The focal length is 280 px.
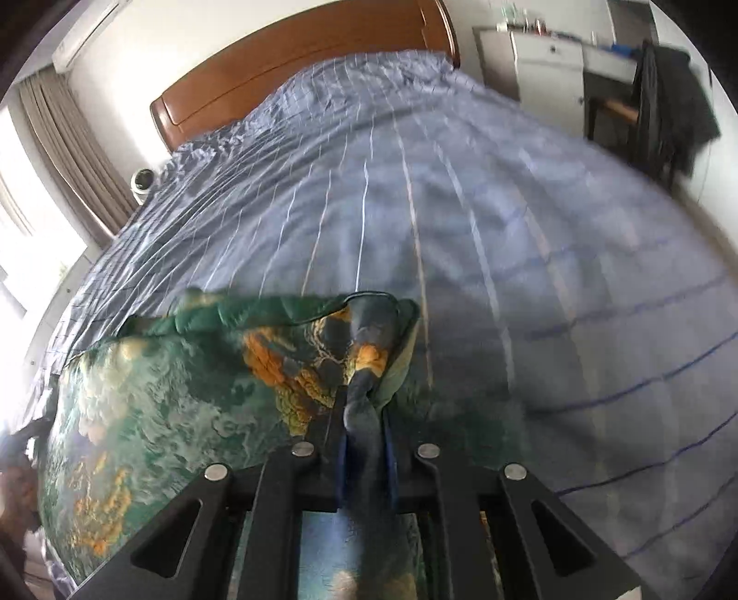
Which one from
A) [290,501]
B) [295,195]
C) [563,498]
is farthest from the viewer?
[295,195]

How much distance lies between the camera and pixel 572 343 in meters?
0.134

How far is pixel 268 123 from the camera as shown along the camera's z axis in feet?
3.181

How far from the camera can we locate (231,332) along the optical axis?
0.183m

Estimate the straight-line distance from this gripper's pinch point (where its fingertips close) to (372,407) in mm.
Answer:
27

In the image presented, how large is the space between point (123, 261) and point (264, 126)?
830mm

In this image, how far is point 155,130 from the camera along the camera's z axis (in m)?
1.198

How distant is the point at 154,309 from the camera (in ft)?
1.032

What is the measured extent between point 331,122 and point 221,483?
0.865 meters

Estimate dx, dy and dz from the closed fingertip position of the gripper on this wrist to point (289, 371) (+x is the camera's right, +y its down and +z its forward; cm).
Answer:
(-4.4, -0.6, 2.9)

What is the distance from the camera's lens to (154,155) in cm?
142.7

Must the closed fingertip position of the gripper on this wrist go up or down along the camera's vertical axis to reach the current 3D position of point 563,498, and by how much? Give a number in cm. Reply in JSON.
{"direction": "down", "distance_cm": 5.1}

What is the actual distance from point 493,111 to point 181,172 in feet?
4.296

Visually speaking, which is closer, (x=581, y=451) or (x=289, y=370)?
(x=581, y=451)

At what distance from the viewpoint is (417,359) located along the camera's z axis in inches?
6.39

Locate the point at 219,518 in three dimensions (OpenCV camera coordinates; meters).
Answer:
(-0.036, 0.049, 0.051)

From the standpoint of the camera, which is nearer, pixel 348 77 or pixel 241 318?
pixel 241 318

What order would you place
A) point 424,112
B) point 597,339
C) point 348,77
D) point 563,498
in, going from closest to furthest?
point 563,498, point 597,339, point 424,112, point 348,77

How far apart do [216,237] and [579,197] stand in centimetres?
45.4

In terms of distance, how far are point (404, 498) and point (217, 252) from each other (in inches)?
14.69

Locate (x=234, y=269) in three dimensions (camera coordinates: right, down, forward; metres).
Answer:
(-0.145, -0.055, 0.293)

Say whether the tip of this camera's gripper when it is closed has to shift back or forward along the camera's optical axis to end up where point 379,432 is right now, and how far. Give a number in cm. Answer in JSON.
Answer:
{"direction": "back", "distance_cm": 3.5}

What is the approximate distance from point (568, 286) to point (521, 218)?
0.075 m

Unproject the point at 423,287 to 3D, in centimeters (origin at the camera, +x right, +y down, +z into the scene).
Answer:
(4.0, -2.1, 19.1)

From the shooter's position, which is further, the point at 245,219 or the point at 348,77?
the point at 348,77

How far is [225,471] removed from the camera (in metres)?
0.066

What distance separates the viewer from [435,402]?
144 millimetres
